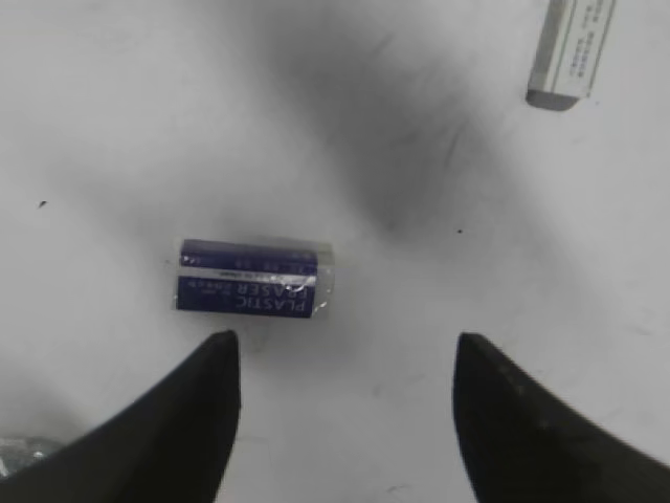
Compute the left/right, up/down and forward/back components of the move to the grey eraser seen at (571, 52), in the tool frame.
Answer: right 6.8 cm / up 6.7 cm / forward 6.4 cm
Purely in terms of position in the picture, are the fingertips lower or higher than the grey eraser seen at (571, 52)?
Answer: lower
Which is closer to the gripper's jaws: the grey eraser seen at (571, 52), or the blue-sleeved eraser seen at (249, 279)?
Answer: blue-sleeved eraser
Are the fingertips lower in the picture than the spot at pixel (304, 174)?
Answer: yes
